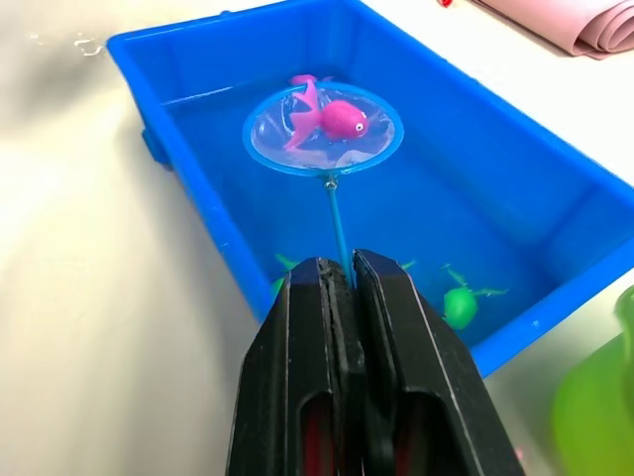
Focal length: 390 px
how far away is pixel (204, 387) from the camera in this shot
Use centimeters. 19.4 cm
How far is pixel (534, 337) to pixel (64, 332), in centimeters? 22.8 cm
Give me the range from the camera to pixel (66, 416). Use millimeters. 183 mm
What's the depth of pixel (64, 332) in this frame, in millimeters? 208 mm
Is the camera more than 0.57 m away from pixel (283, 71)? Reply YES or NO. NO
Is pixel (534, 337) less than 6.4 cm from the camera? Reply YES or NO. NO
